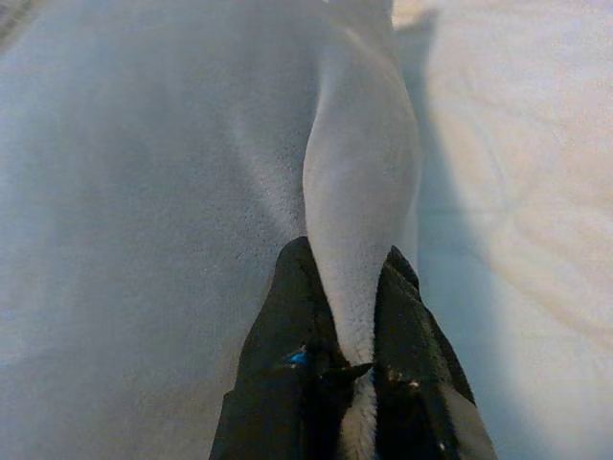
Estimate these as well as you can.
**Question:** I want to know how far point (x=460, y=221) is from point (x=295, y=91). (Unit: inches) A rough figure will do.
**Answer:** 5

**Question:** From where this photo was taken, how far away is point (x=509, y=337)? (Unit: inches) A rough figure will do.
**Answer:** 7

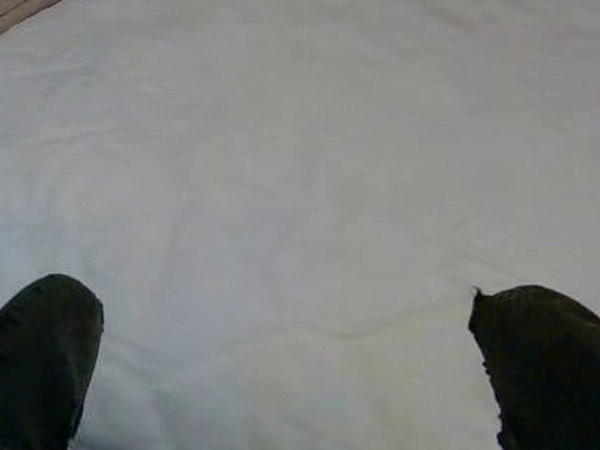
**Question:** I want to know how far point (x=174, y=364) is from point (x=315, y=227). (Unit: inches) A rough figure will do.
**Answer:** 6

**Question:** From where this photo was taken, how far away is point (x=529, y=388)? (Unit: inches) A rough figure will do.
**Answer:** 3

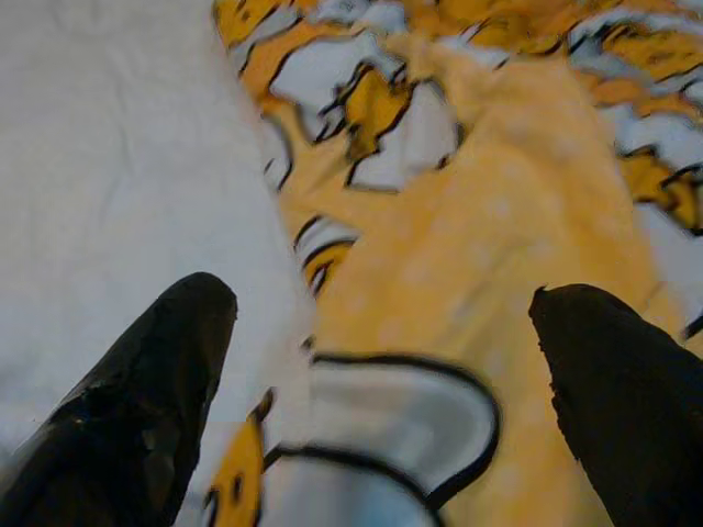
**Question:** I want to know how far point (x=478, y=331) is from point (x=321, y=316). (Unit: inches) A rough figure will do.
**Answer:** 3

**Question:** From where this photo was taken, how far away is point (x=422, y=245)? (Unit: inches) A rough figure will do.
**Answer:** 8

